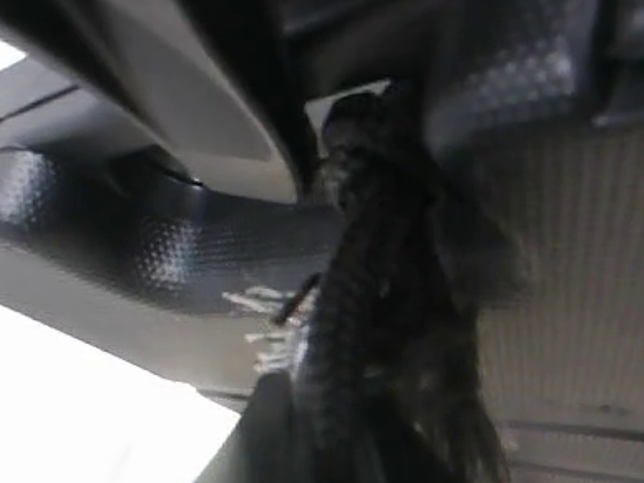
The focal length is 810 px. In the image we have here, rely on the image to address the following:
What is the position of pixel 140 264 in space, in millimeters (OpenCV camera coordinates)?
(-41, 5, 186)

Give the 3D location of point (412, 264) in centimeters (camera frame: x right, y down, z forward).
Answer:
(1.4, 0.4, 12.2)

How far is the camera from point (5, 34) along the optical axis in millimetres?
109

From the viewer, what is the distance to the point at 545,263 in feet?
0.354

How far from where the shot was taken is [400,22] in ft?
0.344

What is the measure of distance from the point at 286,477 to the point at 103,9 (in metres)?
0.066

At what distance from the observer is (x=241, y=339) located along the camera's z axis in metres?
0.194

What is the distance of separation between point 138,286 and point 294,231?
0.154ft

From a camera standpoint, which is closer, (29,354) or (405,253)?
(405,253)

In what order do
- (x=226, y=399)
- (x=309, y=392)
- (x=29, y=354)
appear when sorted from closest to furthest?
1. (x=309, y=392)
2. (x=226, y=399)
3. (x=29, y=354)

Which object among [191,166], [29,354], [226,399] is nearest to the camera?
[191,166]

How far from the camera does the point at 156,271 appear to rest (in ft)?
0.609

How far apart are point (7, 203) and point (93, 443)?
1.160 feet

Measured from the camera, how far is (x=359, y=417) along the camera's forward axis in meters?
0.099

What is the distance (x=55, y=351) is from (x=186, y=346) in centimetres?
29.9

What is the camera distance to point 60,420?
487mm

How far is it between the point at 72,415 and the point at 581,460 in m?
0.365

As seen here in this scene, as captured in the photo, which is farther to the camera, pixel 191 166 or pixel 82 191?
pixel 82 191

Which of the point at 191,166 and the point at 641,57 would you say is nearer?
the point at 641,57

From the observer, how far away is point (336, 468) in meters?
0.088

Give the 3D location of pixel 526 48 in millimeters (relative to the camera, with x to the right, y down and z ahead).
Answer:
(21, -19, 83)

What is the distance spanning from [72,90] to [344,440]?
0.348 ft

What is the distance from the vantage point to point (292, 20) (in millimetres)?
117
